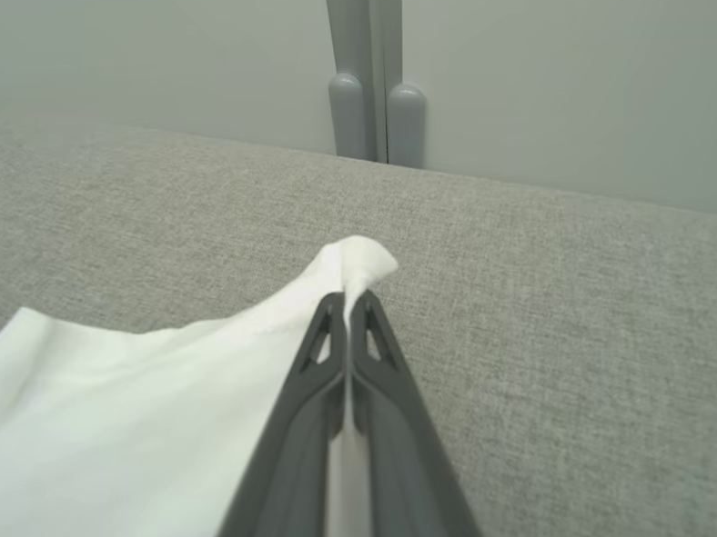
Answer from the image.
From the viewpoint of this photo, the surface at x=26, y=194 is 20.5 cm away.
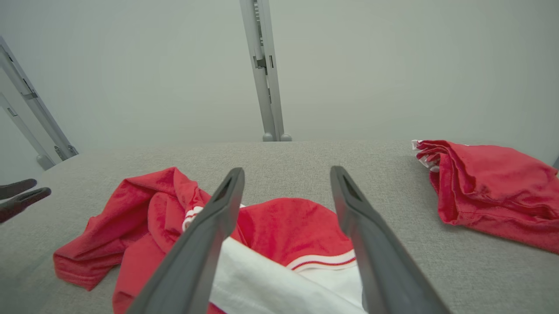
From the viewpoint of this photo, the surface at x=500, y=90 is 57.7 cm away.
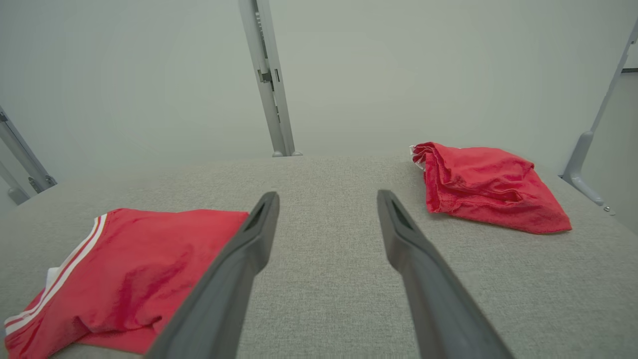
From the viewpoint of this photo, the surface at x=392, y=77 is 68.4 cm away.
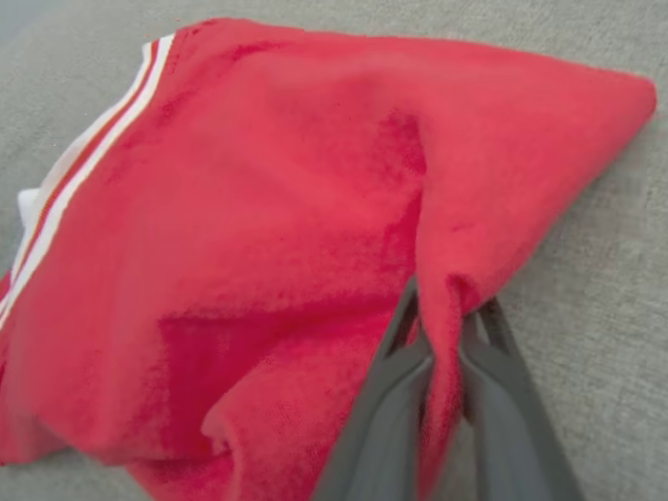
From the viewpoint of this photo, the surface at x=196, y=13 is 31.3 cm away.
